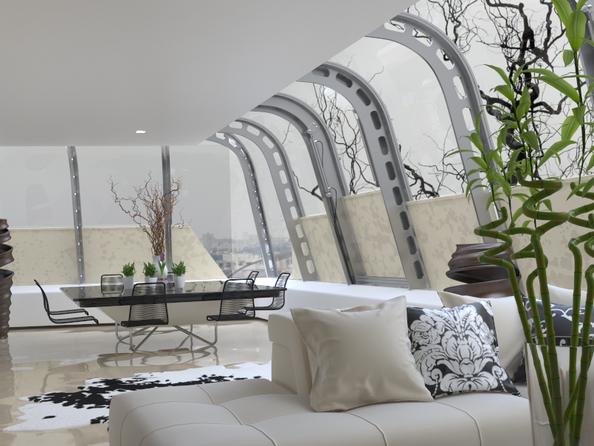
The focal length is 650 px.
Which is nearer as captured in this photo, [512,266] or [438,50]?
[512,266]

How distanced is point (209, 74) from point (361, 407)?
13.5 feet

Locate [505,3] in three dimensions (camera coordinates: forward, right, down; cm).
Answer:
(516, 163, -171)

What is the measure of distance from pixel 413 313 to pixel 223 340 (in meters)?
6.03

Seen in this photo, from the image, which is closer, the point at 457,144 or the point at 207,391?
the point at 207,391

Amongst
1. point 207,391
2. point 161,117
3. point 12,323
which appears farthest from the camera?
point 12,323

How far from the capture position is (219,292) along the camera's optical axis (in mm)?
7626

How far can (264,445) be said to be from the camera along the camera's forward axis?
8.13ft

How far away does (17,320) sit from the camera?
11026 mm

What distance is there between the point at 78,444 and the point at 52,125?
531 centimetres

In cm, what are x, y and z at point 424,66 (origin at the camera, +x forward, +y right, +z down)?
(643, 125, -153)

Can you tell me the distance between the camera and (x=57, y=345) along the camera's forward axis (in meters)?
8.98

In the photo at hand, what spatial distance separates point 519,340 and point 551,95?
254cm

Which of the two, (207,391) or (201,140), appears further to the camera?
(201,140)

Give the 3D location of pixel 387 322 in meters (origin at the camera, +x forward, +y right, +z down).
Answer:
(3.17, 0.44, 0.48)

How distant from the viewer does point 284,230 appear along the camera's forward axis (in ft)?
36.9

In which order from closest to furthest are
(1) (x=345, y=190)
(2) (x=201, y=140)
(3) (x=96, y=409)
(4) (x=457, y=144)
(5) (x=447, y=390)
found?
(5) (x=447, y=390) < (3) (x=96, y=409) < (4) (x=457, y=144) < (1) (x=345, y=190) < (2) (x=201, y=140)

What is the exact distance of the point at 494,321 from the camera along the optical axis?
3.47 m

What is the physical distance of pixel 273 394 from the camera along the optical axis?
3281 mm

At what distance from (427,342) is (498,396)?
413mm

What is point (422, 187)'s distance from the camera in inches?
284

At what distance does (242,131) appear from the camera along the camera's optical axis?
1005 cm

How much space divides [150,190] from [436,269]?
6.01m
